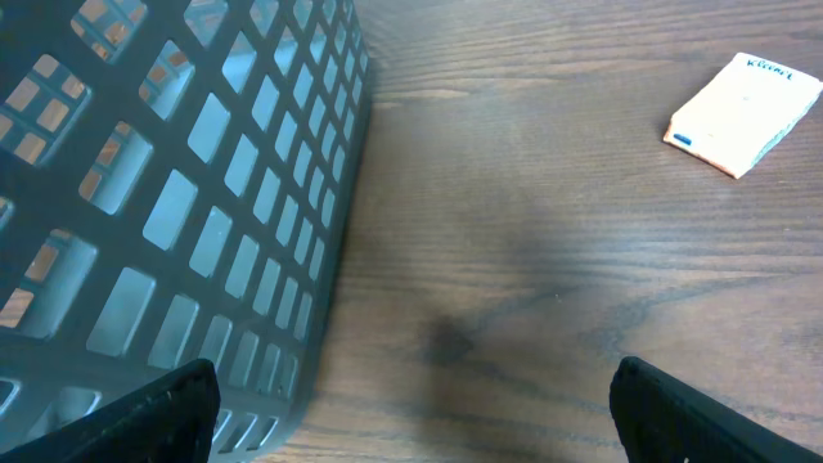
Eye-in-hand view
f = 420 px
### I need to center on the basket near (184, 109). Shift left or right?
left

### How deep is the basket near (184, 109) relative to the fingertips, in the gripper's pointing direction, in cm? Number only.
7.0

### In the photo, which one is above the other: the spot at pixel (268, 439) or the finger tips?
the finger tips

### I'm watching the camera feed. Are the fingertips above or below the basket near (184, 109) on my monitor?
below

